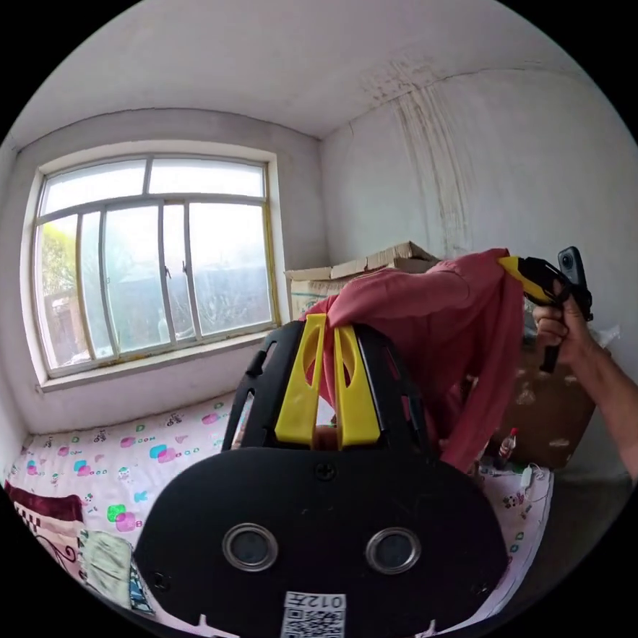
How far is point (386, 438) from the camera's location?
60 mm

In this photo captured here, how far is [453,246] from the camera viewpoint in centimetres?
123.6

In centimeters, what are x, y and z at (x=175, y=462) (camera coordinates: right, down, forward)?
(-84.6, 85.2, 83.3)

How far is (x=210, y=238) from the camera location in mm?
1568

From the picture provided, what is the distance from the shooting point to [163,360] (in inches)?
49.71

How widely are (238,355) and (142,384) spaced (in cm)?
85.0

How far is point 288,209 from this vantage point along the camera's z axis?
1.78 metres

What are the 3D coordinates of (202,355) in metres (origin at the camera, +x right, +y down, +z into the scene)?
(-0.939, 0.297, 1.465)

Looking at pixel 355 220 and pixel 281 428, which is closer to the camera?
pixel 281 428

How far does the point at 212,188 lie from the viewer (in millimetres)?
1464

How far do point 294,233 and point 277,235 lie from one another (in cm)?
16.9

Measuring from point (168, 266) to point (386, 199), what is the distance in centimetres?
192.1

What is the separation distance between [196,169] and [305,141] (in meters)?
1.20

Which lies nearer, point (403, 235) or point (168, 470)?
point (168, 470)

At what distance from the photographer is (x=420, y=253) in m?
1.03

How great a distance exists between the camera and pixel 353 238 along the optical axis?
6.087ft

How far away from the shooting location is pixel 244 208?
5.593 ft

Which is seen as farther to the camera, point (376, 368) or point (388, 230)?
point (388, 230)

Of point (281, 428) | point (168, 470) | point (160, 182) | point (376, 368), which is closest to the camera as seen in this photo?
point (281, 428)

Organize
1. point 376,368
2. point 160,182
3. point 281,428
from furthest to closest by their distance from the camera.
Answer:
point 160,182 → point 376,368 → point 281,428

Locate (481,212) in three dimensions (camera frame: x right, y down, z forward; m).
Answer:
(1.121, -0.728, 1.010)

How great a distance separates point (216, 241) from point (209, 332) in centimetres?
82.0

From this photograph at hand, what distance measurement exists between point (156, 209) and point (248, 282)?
3.596ft
